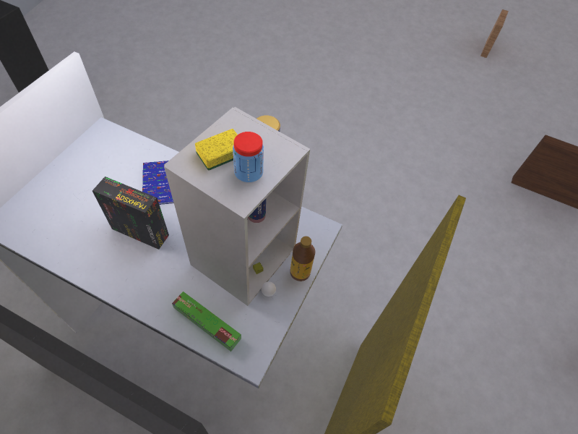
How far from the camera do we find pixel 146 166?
1.500 m

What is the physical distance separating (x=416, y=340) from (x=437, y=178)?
209.3cm

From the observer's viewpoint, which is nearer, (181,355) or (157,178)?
(157,178)

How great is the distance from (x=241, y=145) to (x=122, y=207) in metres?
0.525

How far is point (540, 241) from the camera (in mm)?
2572

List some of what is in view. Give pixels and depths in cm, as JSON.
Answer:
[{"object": "ball", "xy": [268, 288], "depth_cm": 124.1}, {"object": "box", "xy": [131, 212], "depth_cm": 119.9}, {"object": "jar", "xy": [248, 156], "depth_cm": 85.1}]

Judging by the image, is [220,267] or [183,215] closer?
[183,215]

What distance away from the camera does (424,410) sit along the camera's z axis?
6.571ft

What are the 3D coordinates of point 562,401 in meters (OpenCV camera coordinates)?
(1.310, 0.884, 2.065)

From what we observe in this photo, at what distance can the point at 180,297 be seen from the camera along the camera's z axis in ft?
3.985

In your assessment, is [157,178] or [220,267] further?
[157,178]

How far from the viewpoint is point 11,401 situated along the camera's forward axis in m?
1.914

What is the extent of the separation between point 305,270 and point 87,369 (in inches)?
28.43

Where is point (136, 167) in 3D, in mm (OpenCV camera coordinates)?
(-534, -173, 1508)

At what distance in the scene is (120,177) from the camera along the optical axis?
1.479 metres

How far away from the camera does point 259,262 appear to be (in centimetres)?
129.5

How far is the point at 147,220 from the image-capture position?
120.1cm

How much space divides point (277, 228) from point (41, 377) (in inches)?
61.37
